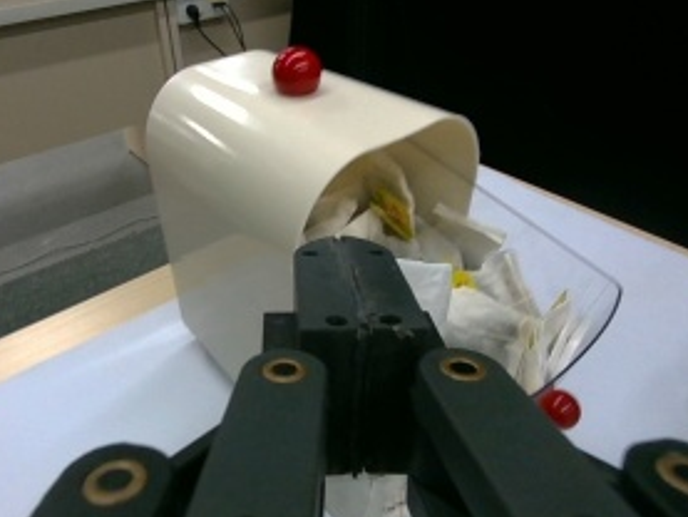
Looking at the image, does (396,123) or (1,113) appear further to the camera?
(1,113)

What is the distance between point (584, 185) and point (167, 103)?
38.72 inches

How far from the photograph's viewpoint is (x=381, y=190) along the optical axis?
320mm

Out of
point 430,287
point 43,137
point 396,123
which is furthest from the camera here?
point 43,137

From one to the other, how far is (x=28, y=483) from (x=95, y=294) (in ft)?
4.15

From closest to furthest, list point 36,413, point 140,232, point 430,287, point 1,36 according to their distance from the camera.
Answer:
point 430,287 < point 36,413 < point 1,36 < point 140,232

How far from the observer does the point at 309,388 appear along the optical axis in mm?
68

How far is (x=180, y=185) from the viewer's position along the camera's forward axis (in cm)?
30.2

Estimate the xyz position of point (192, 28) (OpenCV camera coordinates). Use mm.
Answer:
(-466, -707, 1601)

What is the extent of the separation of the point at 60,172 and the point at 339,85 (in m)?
2.10

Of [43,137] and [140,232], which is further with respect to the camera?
[140,232]

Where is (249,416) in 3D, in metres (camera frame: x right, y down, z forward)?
(-0.011, 0.018, 0.062)

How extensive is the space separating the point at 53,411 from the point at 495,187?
0.49 meters

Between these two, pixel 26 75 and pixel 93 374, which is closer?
pixel 93 374

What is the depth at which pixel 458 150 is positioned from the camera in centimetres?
29.9

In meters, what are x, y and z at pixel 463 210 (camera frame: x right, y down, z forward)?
(0.066, -0.027, 0.307)

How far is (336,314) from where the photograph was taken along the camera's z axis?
0.291ft

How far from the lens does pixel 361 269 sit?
11.6 cm

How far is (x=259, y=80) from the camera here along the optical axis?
0.29 meters

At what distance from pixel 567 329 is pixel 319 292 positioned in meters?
0.20

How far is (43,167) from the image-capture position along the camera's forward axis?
2077 millimetres

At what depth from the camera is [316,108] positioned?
0.855ft

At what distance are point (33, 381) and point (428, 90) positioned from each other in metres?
1.26
